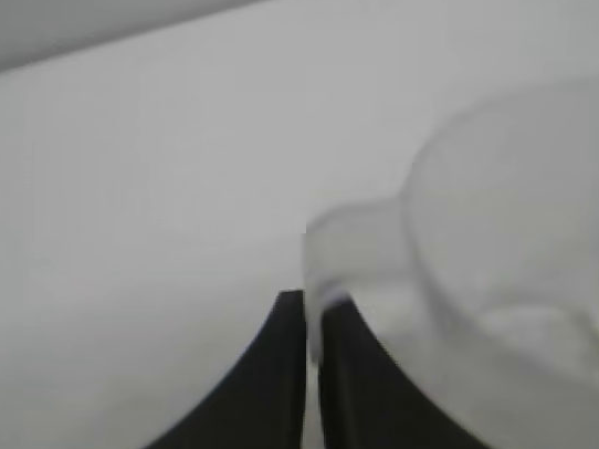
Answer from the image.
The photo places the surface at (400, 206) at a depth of 0.196 meters.
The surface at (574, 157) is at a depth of 0.203 meters.
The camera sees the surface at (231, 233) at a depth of 0.191 meters.
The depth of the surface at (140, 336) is 0.165 meters.
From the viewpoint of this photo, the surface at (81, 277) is 0.184 meters away.
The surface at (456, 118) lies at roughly 0.223 meters from the camera.
